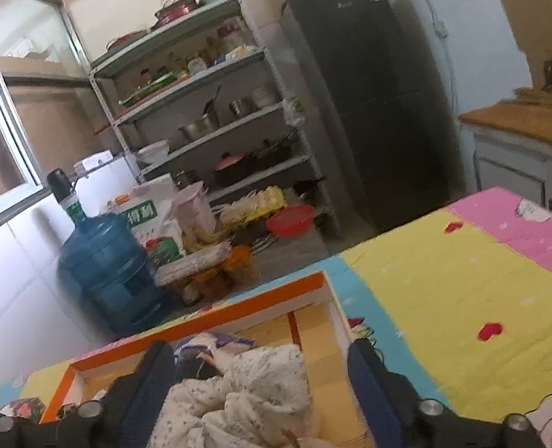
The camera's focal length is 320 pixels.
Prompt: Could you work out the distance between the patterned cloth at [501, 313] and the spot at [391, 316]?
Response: The Euclidean distance from the patterned cloth at [501, 313] to the spot at [391, 316] measures 0.09m.

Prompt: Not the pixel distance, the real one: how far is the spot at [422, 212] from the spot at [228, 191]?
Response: The distance of the spot at [422, 212] from the spot at [228, 191] is about 1.22m.

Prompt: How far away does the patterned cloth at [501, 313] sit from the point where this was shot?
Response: Measured from the camera, the patterned cloth at [501, 313] is 0.18m away.

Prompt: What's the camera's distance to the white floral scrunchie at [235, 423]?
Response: In this image, the depth of the white floral scrunchie at [235, 423] is roughly 0.12m.

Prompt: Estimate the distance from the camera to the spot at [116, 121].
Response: The distance from the camera to the spot at [116, 121] is 1.65m.

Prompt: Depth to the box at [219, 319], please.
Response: The photo places the box at [219, 319] at a depth of 0.27m.

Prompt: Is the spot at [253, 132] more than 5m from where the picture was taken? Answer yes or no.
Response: No

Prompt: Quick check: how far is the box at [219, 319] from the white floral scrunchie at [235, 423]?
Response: A string stretched from the box at [219, 319] to the white floral scrunchie at [235, 423] would measure 0.16m.

